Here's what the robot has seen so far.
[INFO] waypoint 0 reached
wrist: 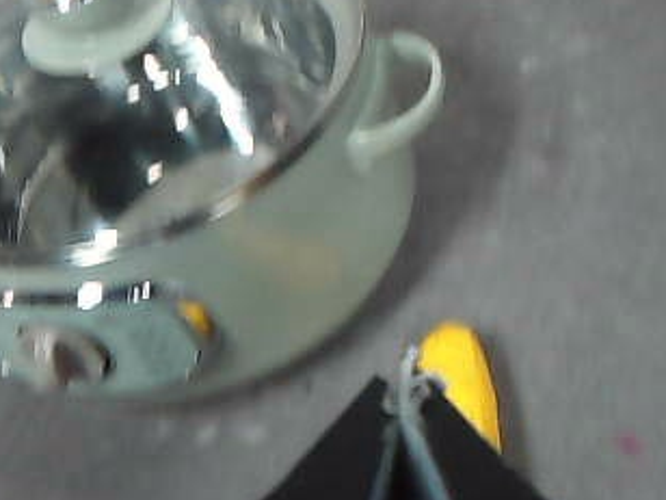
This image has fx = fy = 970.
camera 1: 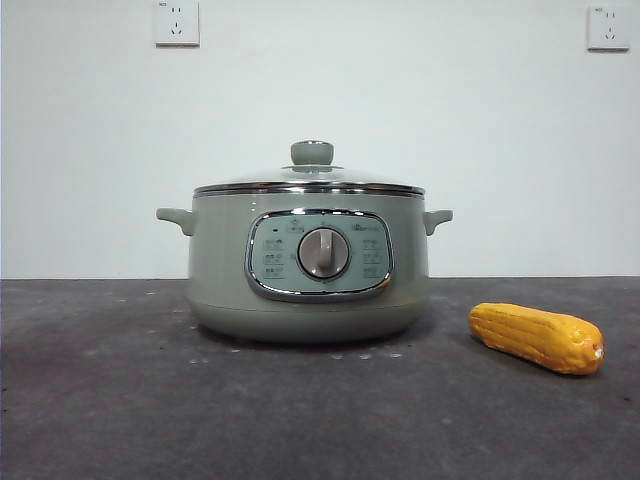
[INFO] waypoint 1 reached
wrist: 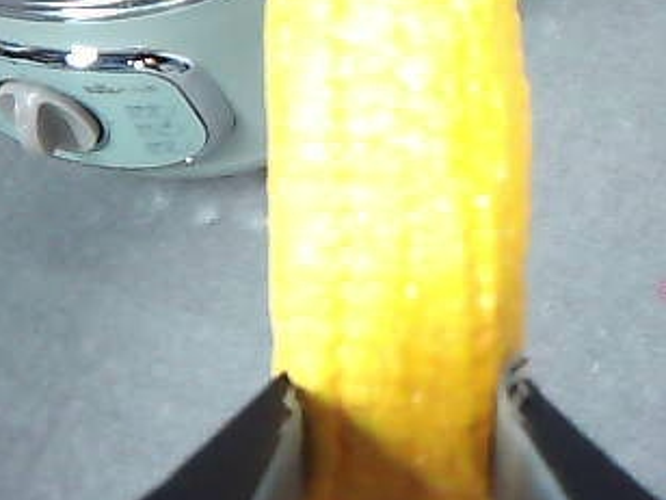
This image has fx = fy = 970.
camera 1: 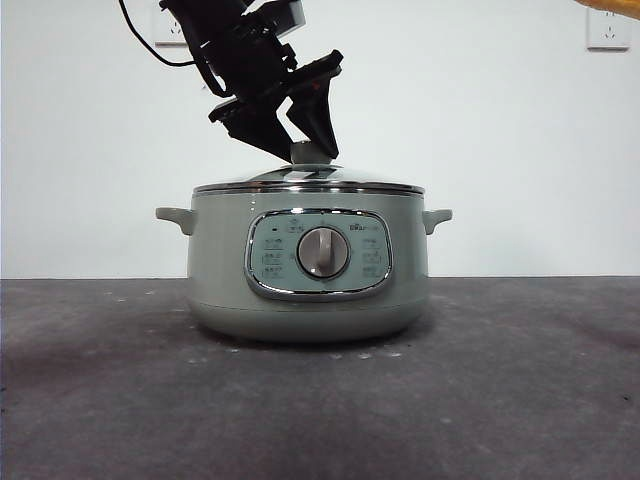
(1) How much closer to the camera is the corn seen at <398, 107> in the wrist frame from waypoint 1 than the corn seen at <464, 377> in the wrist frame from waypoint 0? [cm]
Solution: 32 centimeters
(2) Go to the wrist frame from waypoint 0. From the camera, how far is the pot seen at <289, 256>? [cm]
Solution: 43 centimeters
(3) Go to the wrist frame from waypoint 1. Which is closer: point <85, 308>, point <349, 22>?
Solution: point <349, 22>
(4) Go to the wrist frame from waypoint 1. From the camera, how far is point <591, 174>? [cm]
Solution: 41 centimeters
